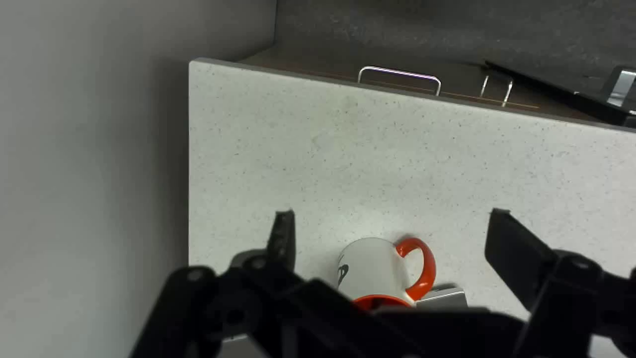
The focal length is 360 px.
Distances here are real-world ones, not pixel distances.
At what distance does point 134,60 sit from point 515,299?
1.777ft

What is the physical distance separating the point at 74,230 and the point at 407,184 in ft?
1.170

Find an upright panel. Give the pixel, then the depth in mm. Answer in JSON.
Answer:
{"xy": [89, 174], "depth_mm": 386}

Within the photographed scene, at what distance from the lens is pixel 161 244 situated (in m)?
0.530

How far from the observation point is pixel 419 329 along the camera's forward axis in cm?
8.9

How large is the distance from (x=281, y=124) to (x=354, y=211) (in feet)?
0.423

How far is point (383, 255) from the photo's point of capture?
1.324 ft

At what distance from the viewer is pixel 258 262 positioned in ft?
0.377

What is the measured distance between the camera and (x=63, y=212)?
0.363 m

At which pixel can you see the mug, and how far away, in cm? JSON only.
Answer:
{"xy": [372, 268], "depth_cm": 38.1}

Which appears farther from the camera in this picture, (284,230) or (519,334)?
(284,230)

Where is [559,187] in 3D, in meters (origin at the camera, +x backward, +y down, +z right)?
(-0.391, 0.007, 0.257)

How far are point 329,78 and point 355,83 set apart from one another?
1.07 inches

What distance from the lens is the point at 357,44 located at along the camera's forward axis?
1015 mm

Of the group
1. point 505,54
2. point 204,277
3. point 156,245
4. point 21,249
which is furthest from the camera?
point 505,54

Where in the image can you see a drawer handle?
(400, 73)

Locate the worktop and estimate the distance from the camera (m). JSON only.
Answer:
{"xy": [323, 164], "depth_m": 0.400}

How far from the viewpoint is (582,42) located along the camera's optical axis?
3.191 ft

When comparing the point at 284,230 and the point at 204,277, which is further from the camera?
the point at 284,230

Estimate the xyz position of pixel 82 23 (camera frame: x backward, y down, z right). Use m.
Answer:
(-0.347, -0.150, -0.226)

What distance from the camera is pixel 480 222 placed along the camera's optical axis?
415 mm
